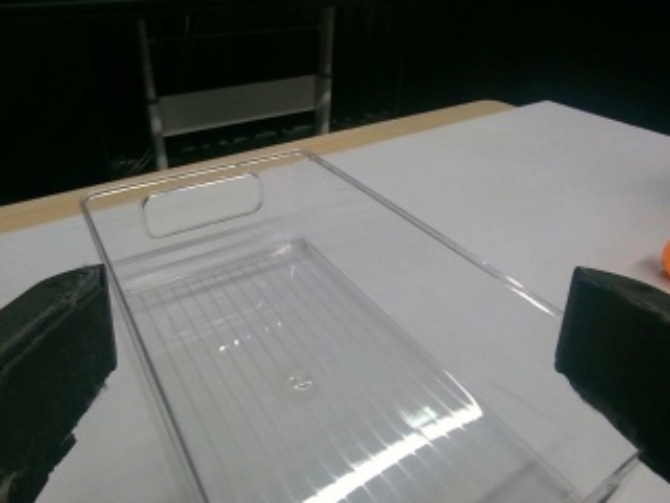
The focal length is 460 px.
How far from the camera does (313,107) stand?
201.2cm

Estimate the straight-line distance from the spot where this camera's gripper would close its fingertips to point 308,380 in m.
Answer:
0.158

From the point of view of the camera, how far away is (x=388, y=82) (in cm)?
232.3

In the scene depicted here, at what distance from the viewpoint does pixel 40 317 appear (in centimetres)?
6.4

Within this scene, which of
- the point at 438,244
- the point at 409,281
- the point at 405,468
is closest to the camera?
the point at 405,468

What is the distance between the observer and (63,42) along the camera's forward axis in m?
1.124

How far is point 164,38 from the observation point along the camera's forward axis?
1.574 m

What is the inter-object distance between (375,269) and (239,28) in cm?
173.0

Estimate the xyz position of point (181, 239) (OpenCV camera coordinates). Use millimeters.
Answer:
(-126, -9, 364)

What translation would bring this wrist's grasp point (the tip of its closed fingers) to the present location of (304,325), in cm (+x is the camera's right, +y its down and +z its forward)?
(-1.9, 4.0, 17.8)

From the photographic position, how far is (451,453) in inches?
9.02

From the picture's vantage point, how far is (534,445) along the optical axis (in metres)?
0.238

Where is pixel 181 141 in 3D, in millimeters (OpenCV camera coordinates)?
(-718, -513, 2064)

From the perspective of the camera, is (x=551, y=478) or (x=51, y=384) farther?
(x=551, y=478)

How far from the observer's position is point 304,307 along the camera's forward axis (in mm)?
307

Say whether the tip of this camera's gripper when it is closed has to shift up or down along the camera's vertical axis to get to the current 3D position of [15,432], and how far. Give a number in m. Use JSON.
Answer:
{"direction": "down", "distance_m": 0.016}

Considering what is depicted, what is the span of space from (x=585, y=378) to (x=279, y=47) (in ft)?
6.719

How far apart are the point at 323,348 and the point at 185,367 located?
0.083 metres

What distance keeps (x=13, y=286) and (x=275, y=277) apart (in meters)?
0.189

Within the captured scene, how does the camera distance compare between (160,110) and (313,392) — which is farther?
(160,110)

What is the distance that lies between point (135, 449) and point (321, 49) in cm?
192.5

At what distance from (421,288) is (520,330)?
6.9cm

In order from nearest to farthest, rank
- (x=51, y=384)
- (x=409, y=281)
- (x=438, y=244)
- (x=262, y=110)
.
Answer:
(x=51, y=384) → (x=409, y=281) → (x=438, y=244) → (x=262, y=110)

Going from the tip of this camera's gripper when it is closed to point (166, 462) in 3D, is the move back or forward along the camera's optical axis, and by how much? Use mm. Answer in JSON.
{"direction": "forward", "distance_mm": 98}

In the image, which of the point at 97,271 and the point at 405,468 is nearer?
the point at 97,271

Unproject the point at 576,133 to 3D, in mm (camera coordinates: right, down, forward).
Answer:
(313, -154, 618)

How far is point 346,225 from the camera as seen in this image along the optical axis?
39.8 cm
